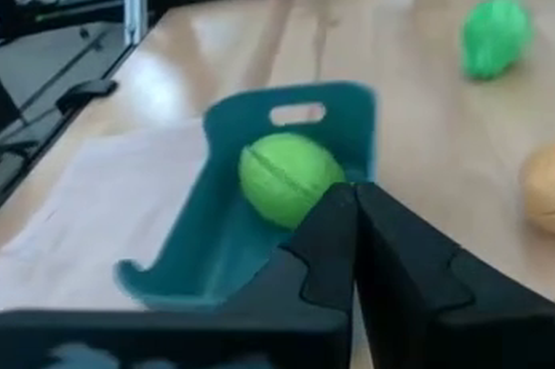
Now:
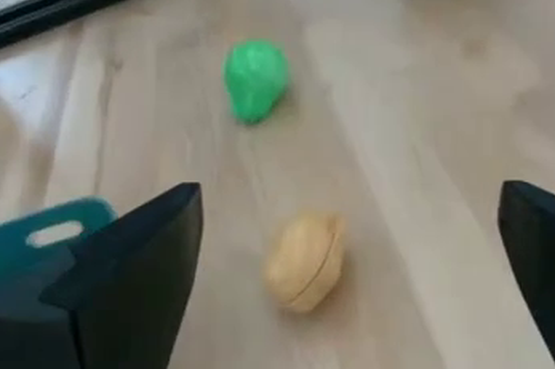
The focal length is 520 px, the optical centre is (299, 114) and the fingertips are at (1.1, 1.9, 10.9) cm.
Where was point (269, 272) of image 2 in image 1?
[532, 183]
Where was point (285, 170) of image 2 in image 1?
[522, 123]
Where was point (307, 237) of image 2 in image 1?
out of view
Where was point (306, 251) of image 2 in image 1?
out of view
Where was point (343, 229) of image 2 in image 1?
out of view
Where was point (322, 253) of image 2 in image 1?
out of view
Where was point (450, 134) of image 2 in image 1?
out of view
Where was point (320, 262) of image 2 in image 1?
out of view
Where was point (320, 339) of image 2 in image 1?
out of view
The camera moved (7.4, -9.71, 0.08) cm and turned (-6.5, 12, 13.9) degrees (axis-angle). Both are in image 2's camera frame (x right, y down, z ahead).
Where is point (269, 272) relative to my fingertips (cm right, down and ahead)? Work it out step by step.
Match in image 1: (532, 183)
Lens distortion: small
With the camera's turn undone = (532, 183) rotated by (6.5, -12, -13.9) degrees = (413, 80)
Disparity in y = 80 − 272 = -192 px
Pixels from centre = 80 − 114 = -34 px
Depth = (focal length × move down − pixels from centre × move ahead) ÷ disparity = (520 × (-9.71) − (-34) × 0.08) ÷ (-192) = (-5049.2 − (-2.72)) ÷ (-192) = -5046.48 ÷ (-192) = 26.3 cm
Right of the camera = (x − centre x) × depth ÷ focal length = (269 − 299) × 26.3 ÷ 520 = -1.5 cm
Down from the camera = (y − centre y) × depth ÷ focal length = (272 − 114) × 26.3 ÷ 520 = 8.0 cm
Offset = (right, down, depth) − fingertips = (-1.5, 8.0, 26.3) − (1.1, 1.9, 10.9) = (-2.6, 6.1, 15.4) cm
Between the fingers? no
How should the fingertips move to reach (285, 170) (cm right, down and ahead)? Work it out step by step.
Match in image 1: (522, 123)
Lens distortion: small
With the camera's turn undone = (522, 123) rotated by (6.5, -12, -13.9) degrees = (393, 27)
Disparity in y = 27 − 170 = -143 px
Pixels from centre = 27 − 114 = -87 px
Depth = (focal length × move down − pixels from centre × move ahead) ÷ disparity = (520 × (-9.71) − (-87) × 0.08) ÷ (-143) = (-5049.2 − (-6.96)) ÷ (-143) = -5042.24 ÷ (-143) = 35.3 cm
Right of the camera = (x − centre x) × depth ÷ focal length = (285 − 299) × 35.3 ÷ 520 = -1.0 cm
Down from the camera = (y − centre y) × depth ÷ focal length = (170 − 114) × 35.3 ÷ 520 = 3.8 cm
Offset = (right, down, depth) − fingertips = (-1.0, 3.8, 35.3) − (1.1, 1.9, 10.9) = (-2.1, 1.9, 24.4) cm
Between the fingers? no
